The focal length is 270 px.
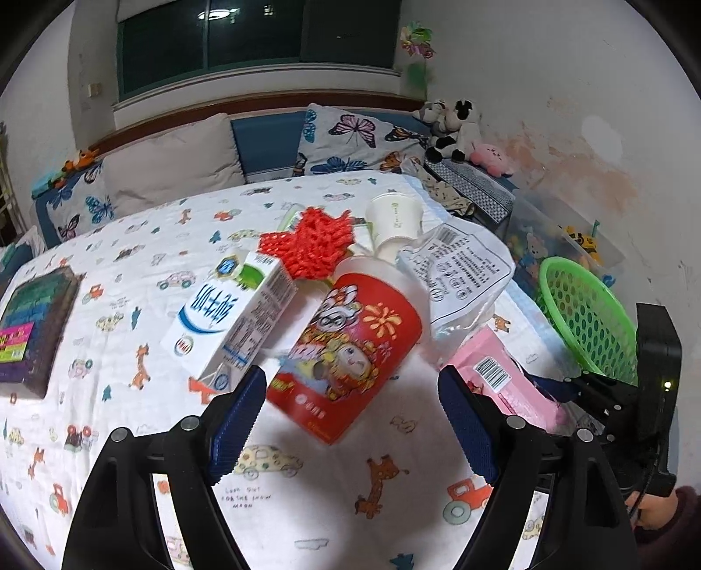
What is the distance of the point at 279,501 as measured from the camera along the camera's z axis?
0.142 metres

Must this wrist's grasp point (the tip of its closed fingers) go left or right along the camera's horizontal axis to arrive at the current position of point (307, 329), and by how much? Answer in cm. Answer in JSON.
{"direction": "left", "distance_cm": 2.8}

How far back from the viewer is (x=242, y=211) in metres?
0.390

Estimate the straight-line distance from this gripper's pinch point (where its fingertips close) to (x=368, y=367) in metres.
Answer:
0.031

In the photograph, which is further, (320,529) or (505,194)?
(505,194)

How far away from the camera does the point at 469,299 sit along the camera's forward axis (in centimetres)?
16.4

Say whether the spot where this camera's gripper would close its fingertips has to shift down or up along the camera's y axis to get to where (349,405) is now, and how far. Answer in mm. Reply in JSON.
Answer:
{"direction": "down", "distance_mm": 29}

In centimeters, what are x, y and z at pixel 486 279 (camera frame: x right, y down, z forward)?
(9.0, -1.3, 16.2)

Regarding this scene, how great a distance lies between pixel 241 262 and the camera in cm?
20.2

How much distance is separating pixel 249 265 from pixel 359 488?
184 millimetres

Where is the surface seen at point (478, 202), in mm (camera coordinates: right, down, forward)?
(530, -395, 978)

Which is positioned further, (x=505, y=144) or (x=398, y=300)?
(x=505, y=144)

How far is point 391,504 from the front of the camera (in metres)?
0.146

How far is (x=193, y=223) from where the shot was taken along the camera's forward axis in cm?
36.3

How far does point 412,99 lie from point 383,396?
5.691ft

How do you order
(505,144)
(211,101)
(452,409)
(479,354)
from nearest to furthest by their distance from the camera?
(452,409)
(479,354)
(505,144)
(211,101)

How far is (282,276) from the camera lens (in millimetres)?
203

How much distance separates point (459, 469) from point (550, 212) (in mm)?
1104

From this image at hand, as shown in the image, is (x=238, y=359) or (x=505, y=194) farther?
(x=505, y=194)

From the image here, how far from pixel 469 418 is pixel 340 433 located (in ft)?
0.306

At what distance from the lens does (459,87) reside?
3.487ft

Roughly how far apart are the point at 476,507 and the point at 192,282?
13.93 inches

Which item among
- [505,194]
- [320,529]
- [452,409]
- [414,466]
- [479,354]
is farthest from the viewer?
[505,194]

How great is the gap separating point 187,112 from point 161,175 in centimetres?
53.2

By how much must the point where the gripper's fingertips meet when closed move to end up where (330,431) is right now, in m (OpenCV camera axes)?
(-0.011, 0.042, 0.013)

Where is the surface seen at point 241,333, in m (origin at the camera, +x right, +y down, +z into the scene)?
(-0.077, 0.025, 0.181)

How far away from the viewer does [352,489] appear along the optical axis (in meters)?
0.153
